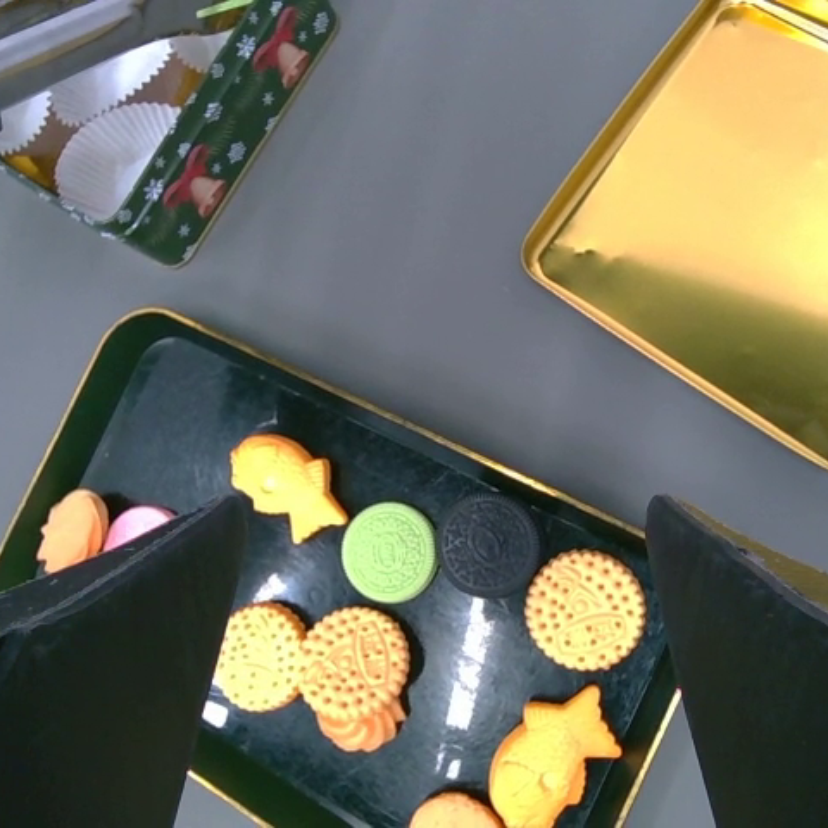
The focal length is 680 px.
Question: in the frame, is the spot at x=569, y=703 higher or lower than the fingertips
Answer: lower

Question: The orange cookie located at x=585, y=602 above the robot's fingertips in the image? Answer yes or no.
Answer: no

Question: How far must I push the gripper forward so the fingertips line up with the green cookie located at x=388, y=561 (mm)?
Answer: 66 millimeters

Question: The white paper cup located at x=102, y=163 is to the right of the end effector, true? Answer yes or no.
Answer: no

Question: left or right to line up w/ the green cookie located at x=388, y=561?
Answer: left

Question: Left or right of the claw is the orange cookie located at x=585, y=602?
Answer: right

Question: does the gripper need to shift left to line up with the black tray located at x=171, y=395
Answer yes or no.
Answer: yes

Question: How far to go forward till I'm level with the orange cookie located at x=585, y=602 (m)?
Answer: 0.041 meters

